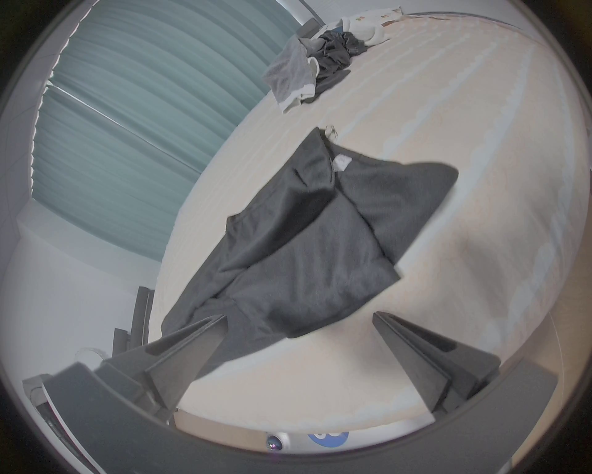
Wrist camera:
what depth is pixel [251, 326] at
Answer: ~5.6 in
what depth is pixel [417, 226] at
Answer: ~3.3 in
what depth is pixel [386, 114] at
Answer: ~5.6 in
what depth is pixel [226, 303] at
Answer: ~7.2 in
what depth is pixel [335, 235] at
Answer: ~4.6 in
